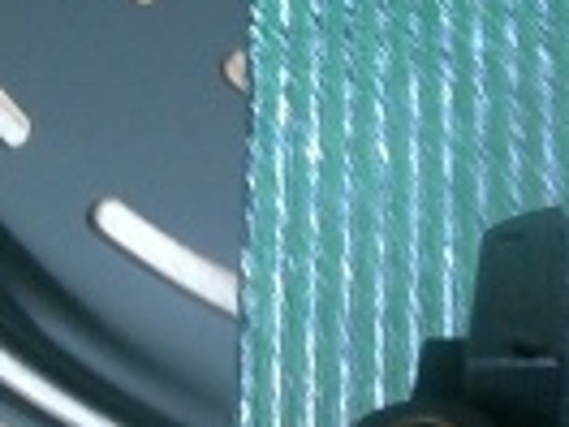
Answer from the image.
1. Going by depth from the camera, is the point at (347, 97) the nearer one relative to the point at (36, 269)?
Yes.
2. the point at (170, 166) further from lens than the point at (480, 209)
Yes.
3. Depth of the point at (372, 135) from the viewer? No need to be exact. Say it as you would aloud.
Five inches.
